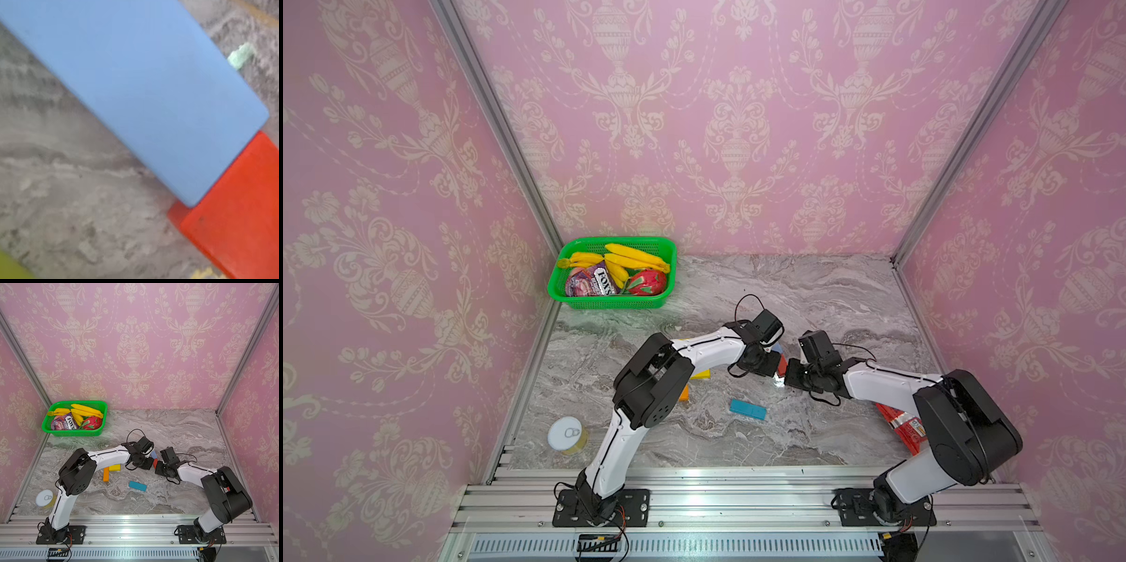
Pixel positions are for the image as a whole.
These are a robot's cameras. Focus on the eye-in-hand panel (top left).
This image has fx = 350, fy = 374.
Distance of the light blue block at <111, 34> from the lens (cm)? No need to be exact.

I'd say 7 centimeters.

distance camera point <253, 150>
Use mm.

It's about 77 millimeters away.

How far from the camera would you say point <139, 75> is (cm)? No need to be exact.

The depth is 7 centimeters.

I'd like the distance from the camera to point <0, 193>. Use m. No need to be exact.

It's roughly 0.09 meters from the lens.

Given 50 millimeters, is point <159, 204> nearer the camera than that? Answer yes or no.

no

